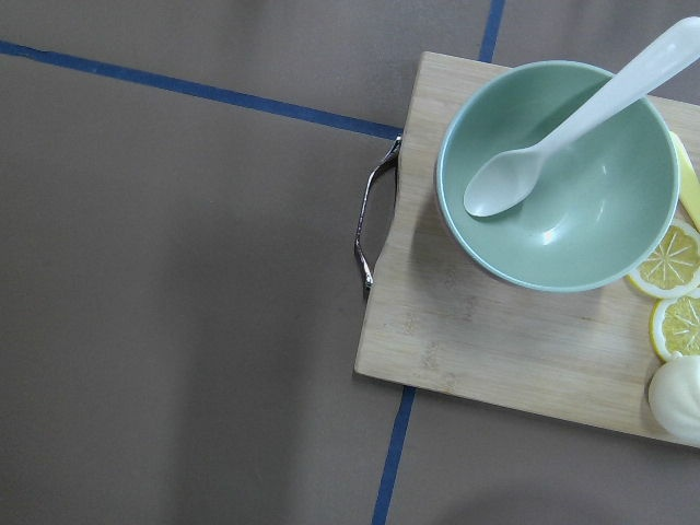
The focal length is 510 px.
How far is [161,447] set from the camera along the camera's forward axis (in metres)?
0.371

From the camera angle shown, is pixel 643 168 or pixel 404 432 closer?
pixel 643 168

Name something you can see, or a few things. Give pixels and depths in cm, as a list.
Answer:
- bowl [569,208]: 33.9 cm
- spoon [514,181]: 32.7 cm
- board [481,327]: 36.0 cm

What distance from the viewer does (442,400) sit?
369mm

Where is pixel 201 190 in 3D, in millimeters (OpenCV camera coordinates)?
(-112, -52, 378)

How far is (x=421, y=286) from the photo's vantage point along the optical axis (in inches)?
14.21

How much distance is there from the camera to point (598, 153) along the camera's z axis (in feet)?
1.067

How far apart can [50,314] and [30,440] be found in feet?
0.308

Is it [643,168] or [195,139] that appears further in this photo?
[195,139]

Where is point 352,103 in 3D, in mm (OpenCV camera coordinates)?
(1, -118, 379)

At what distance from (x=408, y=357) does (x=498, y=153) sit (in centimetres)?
15.3

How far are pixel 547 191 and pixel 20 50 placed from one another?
40.6cm

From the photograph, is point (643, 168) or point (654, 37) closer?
point (643, 168)

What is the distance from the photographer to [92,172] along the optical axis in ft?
1.246

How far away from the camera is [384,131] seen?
378mm

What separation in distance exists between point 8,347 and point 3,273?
5.5 centimetres

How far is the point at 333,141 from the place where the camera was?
378 mm

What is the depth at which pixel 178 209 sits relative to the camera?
14.86 inches
